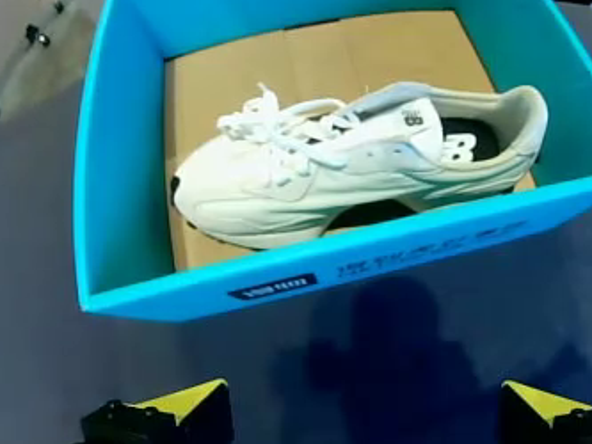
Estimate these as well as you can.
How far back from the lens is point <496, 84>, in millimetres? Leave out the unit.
341
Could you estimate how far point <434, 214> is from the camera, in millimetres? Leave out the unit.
180
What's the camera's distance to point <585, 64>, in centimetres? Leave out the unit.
20.2
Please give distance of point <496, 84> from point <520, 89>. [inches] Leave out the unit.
5.9
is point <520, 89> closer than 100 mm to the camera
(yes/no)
no
